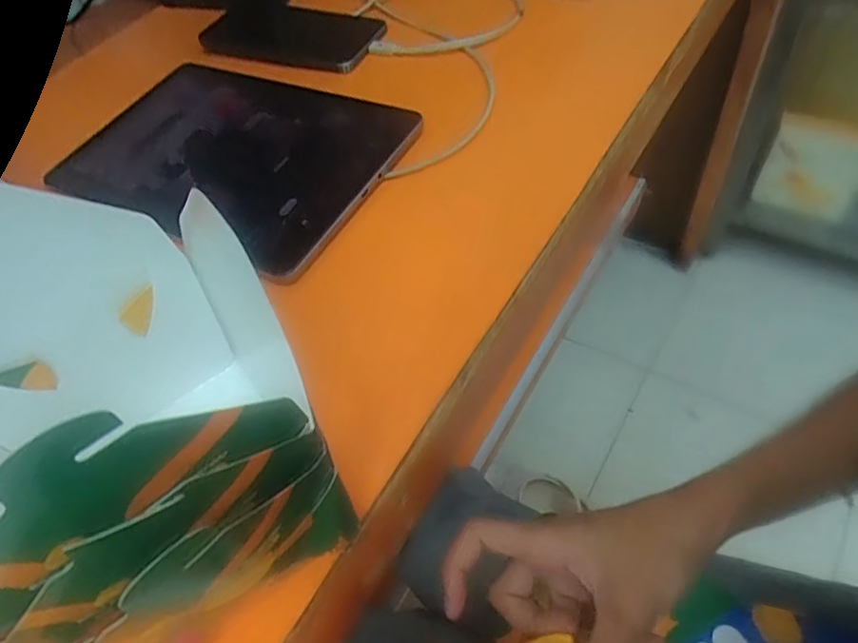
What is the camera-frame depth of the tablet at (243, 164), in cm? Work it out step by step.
Edge pixels: (45, 183), (420, 115)
Real size parallel to the image plane: about 28.5 cm
Size in the image = sqrt((420 - 45)^2 + (183 - 115)^2) = 381 px
Focal length: about 580 px
Distance from the camera = focal length * real size / size in the image = 580 * 28.5 / 381 = 43.4 cm
